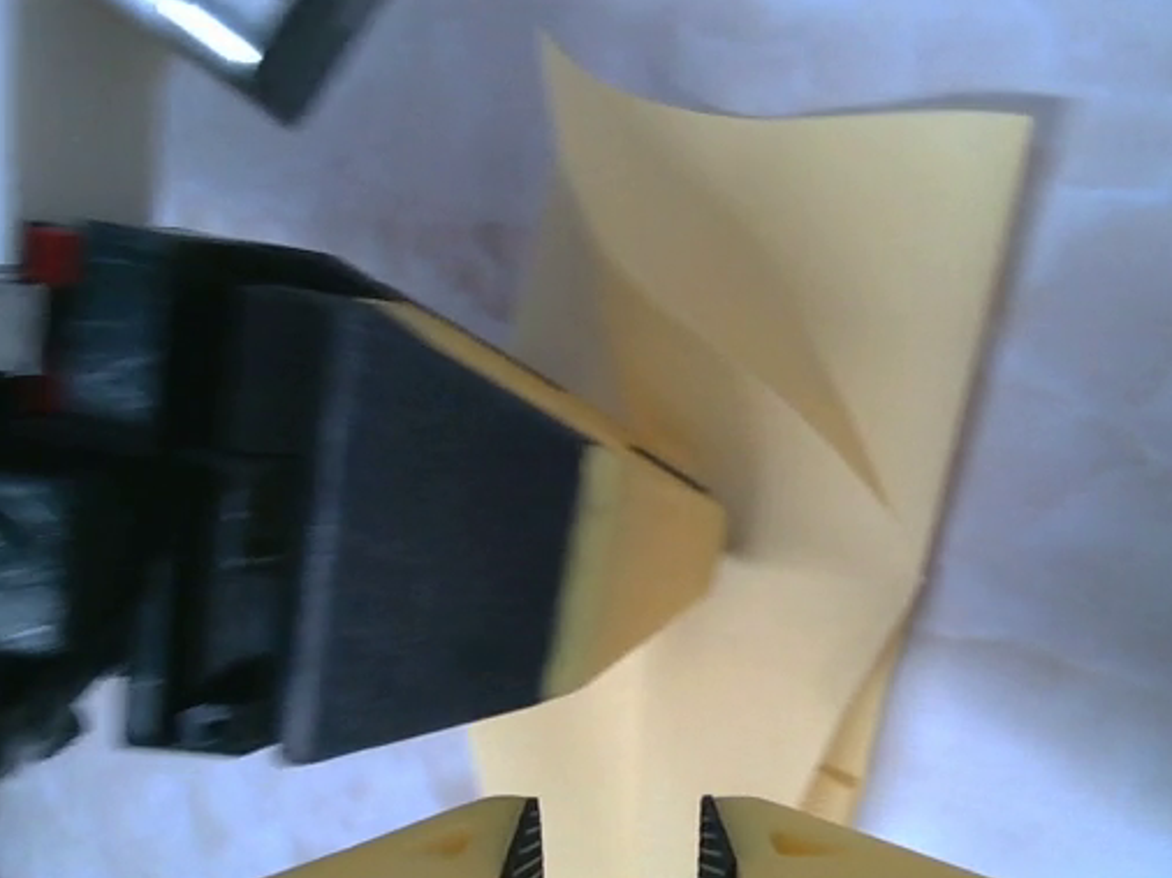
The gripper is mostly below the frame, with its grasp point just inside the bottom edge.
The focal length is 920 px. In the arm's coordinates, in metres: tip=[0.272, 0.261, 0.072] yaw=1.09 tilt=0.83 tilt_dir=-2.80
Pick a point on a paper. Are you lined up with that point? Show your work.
Paper: at (823, 374)
Where the gripper would land if lowered straight down: (867, 745)
Offset right in the image ≈ -0.005 m
Offset up in the image ≈ 0.059 m
Image right, in the arm's axes = (cos(yaw), sin(yaw)) = (cos(1.09), sin(1.09)) = (0.462, 0.887)
Image up, in the arm's axes = (-sin(yaw), cos(yaw)) = (-0.887, 0.462)
Move = offset right · image right + offset up · image up = -0.005 · (0.462, 0.887) + 0.059 · (-0.887, 0.462) = (-0.055, 0.023) m
New position = tip + move = (0.272, 0.261) + (-0.055, 0.023) = (0.217, 0.284) m
Length of the move = √((-0.055)² + 0.023²) = 0.060 m
Lined up (within 0.02 m)? 0.060 ≥ 0.02, so no
